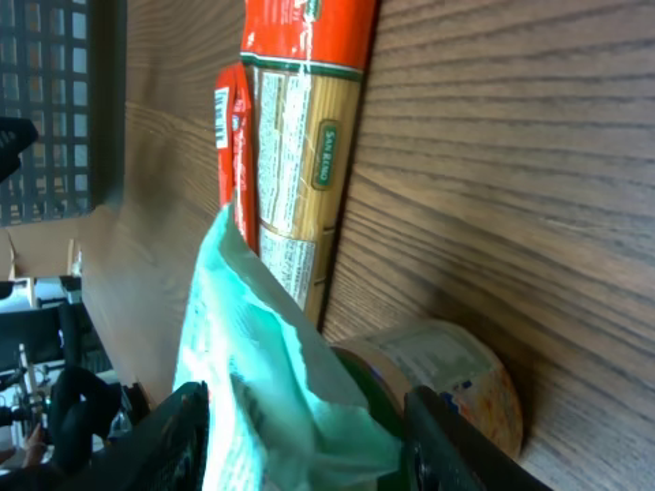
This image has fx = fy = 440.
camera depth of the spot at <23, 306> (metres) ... 3.353
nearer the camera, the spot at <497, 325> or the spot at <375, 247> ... spot at <497, 325>
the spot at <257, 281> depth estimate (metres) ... 0.102
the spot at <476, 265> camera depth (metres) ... 0.173
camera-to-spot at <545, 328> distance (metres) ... 0.154
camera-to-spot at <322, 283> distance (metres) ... 0.240
